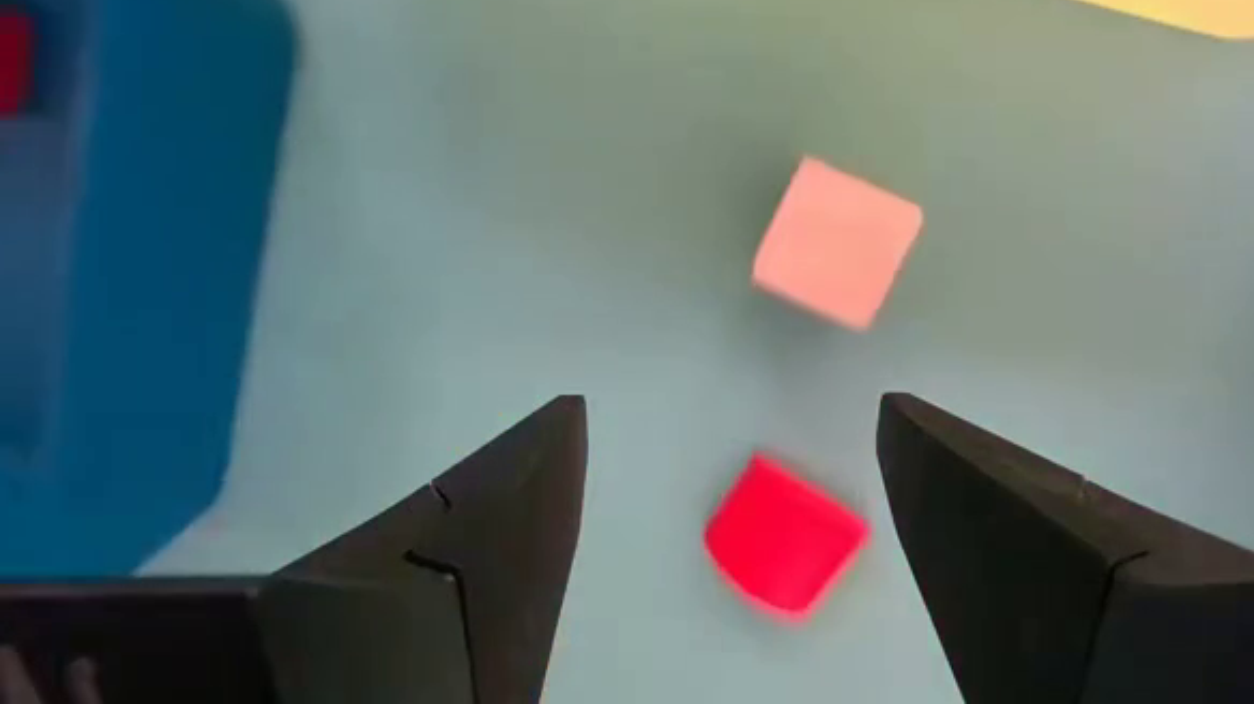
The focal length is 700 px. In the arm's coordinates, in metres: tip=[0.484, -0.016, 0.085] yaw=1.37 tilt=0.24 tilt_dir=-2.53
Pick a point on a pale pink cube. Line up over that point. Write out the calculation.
Pale pink cube: at (847, 228)
Spot straight below the gripper: (777, 319)
Gap right in the picture ≈ 0.016 m
Gap up in the picture ≈ 0.028 m
Picture right, in the arm's axes = (cos(yaw), sin(yaw)) = (cos(1.37), sin(1.37)) = (0.199, 0.980)
Picture up, in the arm's axes = (-sin(yaw), cos(yaw)) = (-0.980, 0.199)
Move = gap right * picture right + gap up * picture up = 0.016 * (0.199, 0.980) + 0.028 * (-0.980, 0.199) = (-0.024, 0.021) m
Goal = tip + move = (0.484, -0.016) + (-0.024, 0.021) = (0.460, 0.005) m
Length of the move = sqrt((-0.024)^2 + 0.021^2) = 0.032 m
Lined up to begin with (within 0.02 m)? 0.032 >= 0.02, so no
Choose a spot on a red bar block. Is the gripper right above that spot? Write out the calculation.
Red bar block: at (784, 535)
Spot straight below the gripper: (777, 319)
Gap right in the picture ≈ 0.004 m
Gap up in the picture ≈ -0.058 m
Picture right, in the arm's axes = (cos(yaw), sin(yaw)) = (cos(1.37), sin(1.37)) = (0.199, 0.980)
Picture up, in the arm's axes = (-sin(yaw), cos(yaw)) = (-0.980, 0.199)
Move = gap right * picture right + gap up * picture up = 0.004 * (0.199, 0.980) + (-0.058) * (-0.980, 0.199) = (0.058, -0.008) m
Goal = tip + move = (0.484, -0.016) + (0.058, -0.008) = (0.542, -0.024) m
Length of the move = sqrt(0.058^2 + (-0.008)^2) = 0.059 m
Lined up (within 0.02 m)? 0.059 >= 0.02, so no
